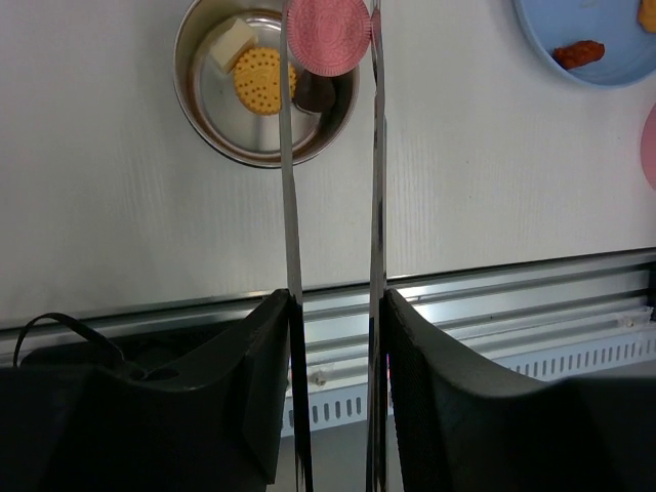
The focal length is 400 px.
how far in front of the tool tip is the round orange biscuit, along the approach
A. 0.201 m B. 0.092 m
A
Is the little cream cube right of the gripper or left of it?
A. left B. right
A
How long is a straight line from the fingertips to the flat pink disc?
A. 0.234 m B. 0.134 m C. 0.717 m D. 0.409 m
B
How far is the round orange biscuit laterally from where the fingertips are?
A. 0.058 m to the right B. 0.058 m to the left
B
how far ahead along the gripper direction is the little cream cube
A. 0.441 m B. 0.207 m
B
